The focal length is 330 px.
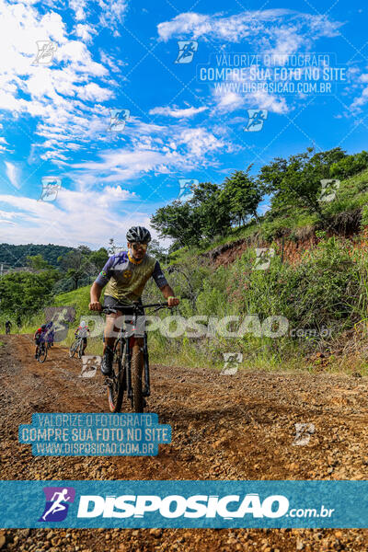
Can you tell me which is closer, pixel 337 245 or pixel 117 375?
pixel 117 375

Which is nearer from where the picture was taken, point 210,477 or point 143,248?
point 210,477

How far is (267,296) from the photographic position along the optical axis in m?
8.28

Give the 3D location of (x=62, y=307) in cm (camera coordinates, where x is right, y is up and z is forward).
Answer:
(-1211, -315, 3288)

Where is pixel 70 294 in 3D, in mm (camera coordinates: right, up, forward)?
(-17364, -2882, 50594)

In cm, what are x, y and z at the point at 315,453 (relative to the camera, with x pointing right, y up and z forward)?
(108, -146, 273)

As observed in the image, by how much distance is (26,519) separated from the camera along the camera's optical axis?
2.28 m

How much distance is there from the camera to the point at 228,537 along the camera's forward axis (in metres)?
2.01

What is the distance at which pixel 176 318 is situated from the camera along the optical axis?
11.9 m

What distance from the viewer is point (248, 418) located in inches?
141

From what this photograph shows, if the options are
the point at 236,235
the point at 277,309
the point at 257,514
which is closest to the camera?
the point at 257,514

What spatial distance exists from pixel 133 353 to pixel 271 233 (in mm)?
13167

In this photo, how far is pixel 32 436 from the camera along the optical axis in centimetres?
356

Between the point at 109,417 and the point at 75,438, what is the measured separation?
2.01ft

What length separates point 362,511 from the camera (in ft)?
6.82

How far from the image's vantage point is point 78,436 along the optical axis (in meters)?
3.54

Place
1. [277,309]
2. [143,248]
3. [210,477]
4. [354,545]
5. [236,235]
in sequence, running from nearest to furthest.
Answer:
1. [354,545]
2. [210,477]
3. [143,248]
4. [277,309]
5. [236,235]

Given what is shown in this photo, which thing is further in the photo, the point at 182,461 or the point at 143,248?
the point at 143,248

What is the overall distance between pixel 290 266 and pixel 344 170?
23869 mm

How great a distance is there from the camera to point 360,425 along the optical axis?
3.11 metres

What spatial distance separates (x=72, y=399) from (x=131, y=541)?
132 inches

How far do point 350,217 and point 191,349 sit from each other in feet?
26.7

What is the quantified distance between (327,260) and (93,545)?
768cm
